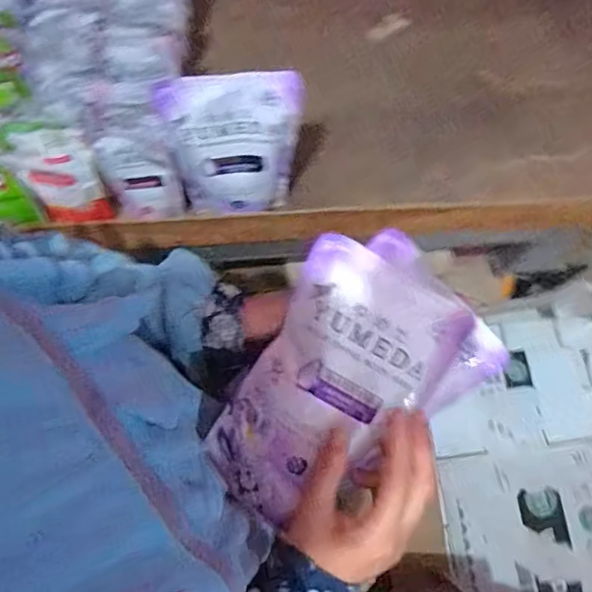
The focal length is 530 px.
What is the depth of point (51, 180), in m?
0.563
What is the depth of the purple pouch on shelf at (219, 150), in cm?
55.7
